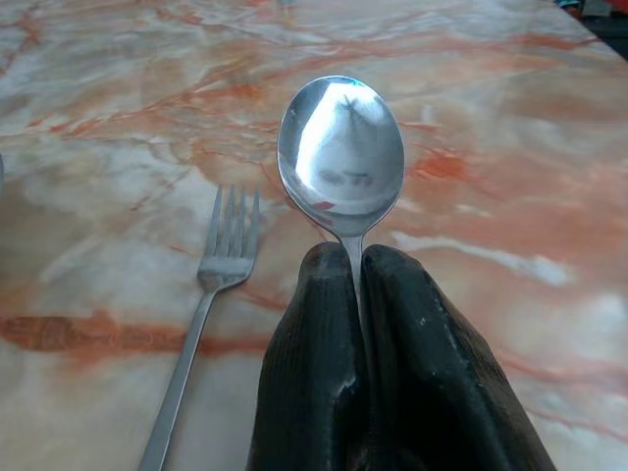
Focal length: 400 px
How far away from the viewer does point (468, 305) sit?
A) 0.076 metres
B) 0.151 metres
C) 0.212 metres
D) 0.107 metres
B
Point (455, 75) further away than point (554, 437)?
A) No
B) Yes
B
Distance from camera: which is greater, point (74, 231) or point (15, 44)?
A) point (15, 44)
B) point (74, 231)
A
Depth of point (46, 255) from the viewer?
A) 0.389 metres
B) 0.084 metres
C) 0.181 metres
C
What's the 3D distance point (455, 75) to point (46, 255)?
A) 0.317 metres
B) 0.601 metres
A
